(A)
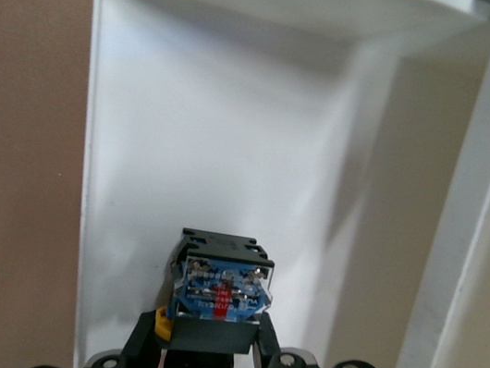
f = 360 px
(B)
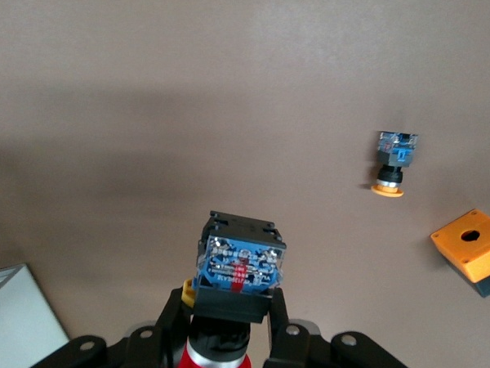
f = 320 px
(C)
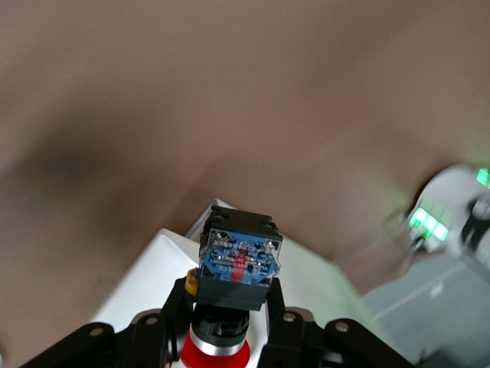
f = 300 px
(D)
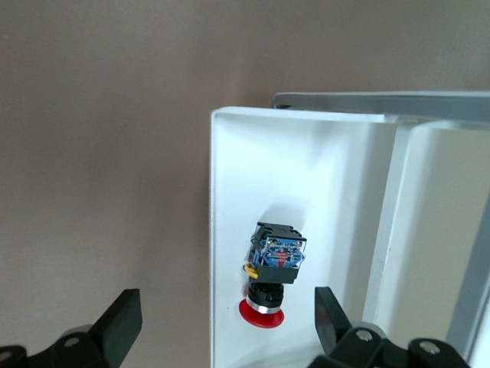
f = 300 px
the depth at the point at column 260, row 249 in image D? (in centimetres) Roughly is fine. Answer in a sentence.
Relative to the camera, the point at column 260, row 249 in image D sits at a depth of 23 centimetres.
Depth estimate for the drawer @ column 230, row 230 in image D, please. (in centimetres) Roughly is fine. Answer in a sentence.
In camera coordinates, the drawer @ column 230, row 230 in image D has a depth of 24 centimetres.
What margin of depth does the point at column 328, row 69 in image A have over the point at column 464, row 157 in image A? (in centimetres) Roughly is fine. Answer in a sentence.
Seen from the camera, the point at column 328, row 69 in image A lies further off than the point at column 464, row 157 in image A by about 4 centimetres.
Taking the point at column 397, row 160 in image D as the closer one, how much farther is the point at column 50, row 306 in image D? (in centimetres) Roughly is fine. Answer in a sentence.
The point at column 50, row 306 in image D is more remote from the camera than the point at column 397, row 160 in image D by 19 centimetres.
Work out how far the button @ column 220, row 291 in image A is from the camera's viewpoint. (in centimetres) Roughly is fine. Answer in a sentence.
From the lens, the button @ column 220, row 291 in image A is about 13 centimetres away.
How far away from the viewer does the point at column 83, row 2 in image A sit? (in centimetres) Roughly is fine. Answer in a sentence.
The point at column 83, row 2 in image A is at a depth of 24 centimetres.
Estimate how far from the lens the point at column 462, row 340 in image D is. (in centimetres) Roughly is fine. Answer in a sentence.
Along the camera's viewing axis, the point at column 462, row 340 in image D is 15 centimetres out.
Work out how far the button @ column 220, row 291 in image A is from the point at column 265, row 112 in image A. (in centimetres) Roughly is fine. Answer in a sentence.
The Euclidean distance from the button @ column 220, row 291 in image A to the point at column 265, row 112 in image A measures 8 centimetres.
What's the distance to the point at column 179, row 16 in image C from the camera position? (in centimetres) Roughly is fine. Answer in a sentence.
Seen from the camera, the point at column 179, row 16 in image C lies at a depth of 37 centimetres.
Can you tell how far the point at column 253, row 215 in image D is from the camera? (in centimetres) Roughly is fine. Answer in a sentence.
From the look of it, the point at column 253, row 215 in image D is 24 centimetres from the camera.
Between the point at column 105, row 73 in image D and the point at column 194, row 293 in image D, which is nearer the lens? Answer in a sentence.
Of the point at column 194, row 293 in image D and the point at column 105, row 73 in image D, nearest the camera position is the point at column 105, row 73 in image D.
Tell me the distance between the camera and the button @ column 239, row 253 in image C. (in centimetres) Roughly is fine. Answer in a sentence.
The depth of the button @ column 239, row 253 in image C is 13 centimetres.
